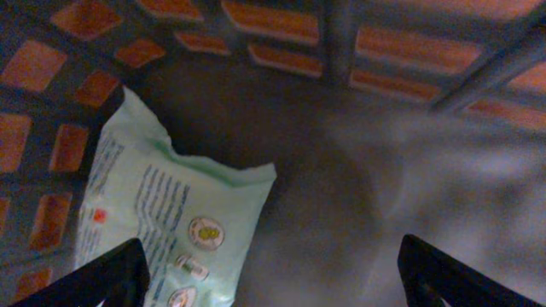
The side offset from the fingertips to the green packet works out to 3.7 cm left.
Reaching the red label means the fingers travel 6.9 cm left, 0.1 cm up and 1.6 cm forward.
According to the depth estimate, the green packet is 10.0 cm from the camera.
